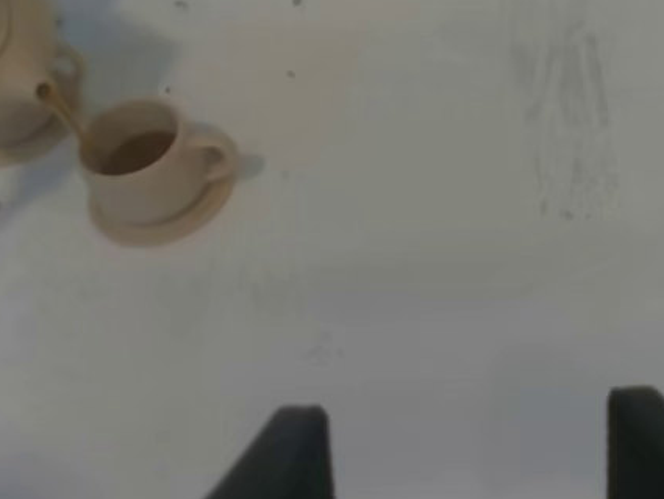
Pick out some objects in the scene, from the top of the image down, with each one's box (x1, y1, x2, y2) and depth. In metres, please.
1. beige cup: [80, 99, 239, 230]; 0.432 m
2. beige saucer: [89, 174, 236, 247]; 0.462 m

